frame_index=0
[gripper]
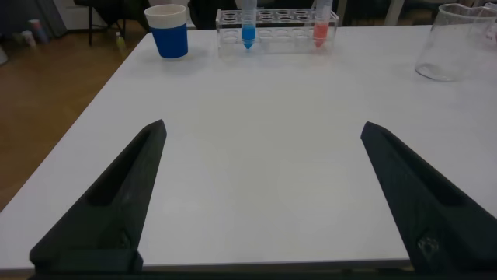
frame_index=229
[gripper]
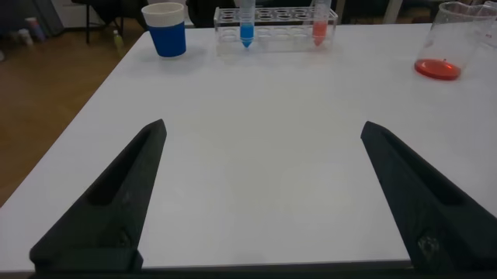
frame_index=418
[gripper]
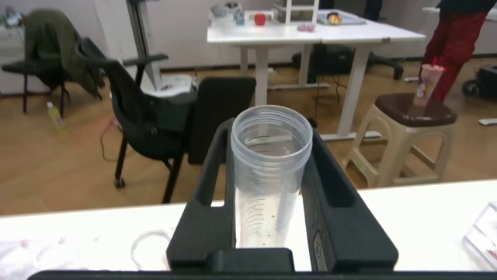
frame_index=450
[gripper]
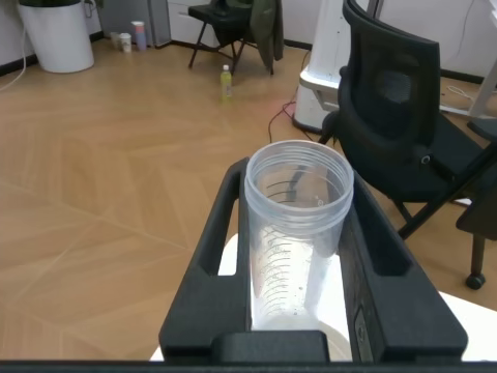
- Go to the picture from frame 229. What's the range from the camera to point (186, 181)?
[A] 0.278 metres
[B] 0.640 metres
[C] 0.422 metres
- [A] 0.278 metres
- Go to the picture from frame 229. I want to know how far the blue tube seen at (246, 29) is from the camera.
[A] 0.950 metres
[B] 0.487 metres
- [B] 0.487 metres
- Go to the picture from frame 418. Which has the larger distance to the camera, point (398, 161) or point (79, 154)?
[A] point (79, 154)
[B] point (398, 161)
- [A] point (79, 154)
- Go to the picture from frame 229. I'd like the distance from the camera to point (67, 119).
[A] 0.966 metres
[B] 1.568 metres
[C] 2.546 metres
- [B] 1.568 metres
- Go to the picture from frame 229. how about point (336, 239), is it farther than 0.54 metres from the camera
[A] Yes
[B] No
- [B] No
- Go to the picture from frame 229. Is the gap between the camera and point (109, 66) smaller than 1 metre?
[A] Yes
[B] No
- [B] No
